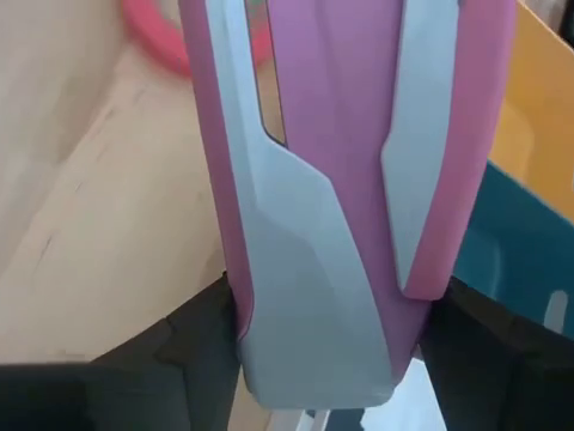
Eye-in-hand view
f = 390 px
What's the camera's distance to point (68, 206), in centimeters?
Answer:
Approximately 24.8 centimeters.
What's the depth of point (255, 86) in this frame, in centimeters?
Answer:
It's about 7.4 centimeters away.
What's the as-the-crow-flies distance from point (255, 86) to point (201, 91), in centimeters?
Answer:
About 1.0 centimeters.
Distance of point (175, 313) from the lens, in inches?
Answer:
Looks like 3.0 inches.
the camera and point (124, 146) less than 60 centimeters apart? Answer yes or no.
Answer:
yes
